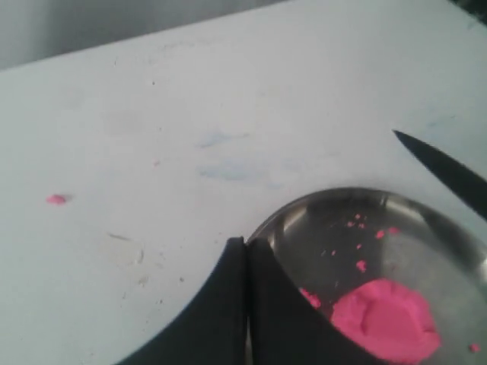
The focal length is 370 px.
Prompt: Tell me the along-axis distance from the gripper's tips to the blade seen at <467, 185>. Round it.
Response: 25cm

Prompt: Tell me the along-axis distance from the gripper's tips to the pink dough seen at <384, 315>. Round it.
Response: 10cm

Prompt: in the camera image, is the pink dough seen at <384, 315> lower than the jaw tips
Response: yes

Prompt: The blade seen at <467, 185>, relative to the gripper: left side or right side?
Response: right

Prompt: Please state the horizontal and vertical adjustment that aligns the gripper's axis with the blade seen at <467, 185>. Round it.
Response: right 22cm, then down 8cm

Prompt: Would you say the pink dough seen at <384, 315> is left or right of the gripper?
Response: right

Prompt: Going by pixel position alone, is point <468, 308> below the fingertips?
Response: yes

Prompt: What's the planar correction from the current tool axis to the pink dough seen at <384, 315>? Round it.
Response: right 9cm, then down 11cm

